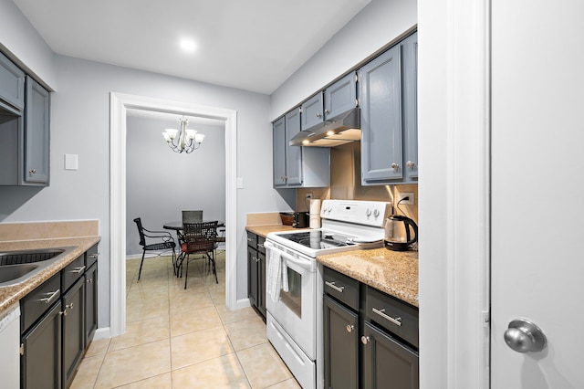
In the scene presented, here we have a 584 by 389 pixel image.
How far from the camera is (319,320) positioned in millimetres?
1535

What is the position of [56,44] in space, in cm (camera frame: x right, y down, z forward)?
(-184, -117, 204)

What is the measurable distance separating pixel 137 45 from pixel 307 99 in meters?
1.42

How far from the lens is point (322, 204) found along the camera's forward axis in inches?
100.0

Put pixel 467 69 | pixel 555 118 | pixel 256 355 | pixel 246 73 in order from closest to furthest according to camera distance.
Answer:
pixel 555 118
pixel 467 69
pixel 256 355
pixel 246 73

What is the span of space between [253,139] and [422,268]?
97.2 inches

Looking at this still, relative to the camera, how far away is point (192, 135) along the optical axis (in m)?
4.02

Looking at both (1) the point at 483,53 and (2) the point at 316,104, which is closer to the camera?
(1) the point at 483,53

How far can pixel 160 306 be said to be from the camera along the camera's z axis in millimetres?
2898

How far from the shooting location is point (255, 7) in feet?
5.46

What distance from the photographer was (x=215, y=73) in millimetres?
2533

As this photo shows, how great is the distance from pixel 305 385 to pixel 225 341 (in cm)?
87

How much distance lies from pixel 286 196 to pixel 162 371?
200 centimetres

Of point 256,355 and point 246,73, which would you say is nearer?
point 256,355

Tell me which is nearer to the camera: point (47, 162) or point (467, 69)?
point (467, 69)

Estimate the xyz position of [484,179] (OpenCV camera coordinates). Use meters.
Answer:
(0.50, -0.04, 0.68)

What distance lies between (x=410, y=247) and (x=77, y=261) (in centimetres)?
219

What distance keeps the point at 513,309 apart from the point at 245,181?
100 inches

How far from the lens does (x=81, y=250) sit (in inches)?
69.9

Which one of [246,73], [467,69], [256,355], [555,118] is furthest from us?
[246,73]

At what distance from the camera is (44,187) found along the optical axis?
2133 mm

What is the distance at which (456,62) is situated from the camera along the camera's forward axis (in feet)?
2.34

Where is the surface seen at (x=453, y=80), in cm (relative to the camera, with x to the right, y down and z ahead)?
(45, -31, 72)
